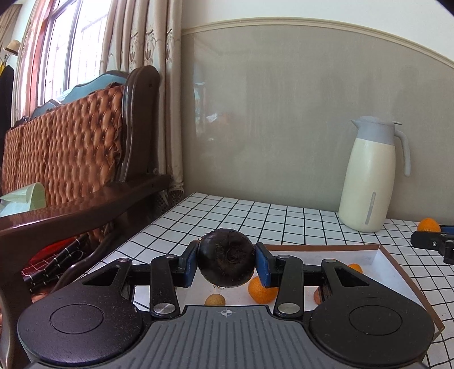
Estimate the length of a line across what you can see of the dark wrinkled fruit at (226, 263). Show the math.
Real size ≈ 3.6 cm
Opposite edges: (226, 228), (226, 287)
Size in pixels = 287 - 228 = 59 px
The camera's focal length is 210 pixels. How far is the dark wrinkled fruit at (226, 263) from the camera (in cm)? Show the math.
Depth = focal length · real size / size in pixels = 210 · 3.6 / 59 = 12.8 cm
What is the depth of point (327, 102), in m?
0.50
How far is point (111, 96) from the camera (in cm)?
51.1
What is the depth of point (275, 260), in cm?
10.3
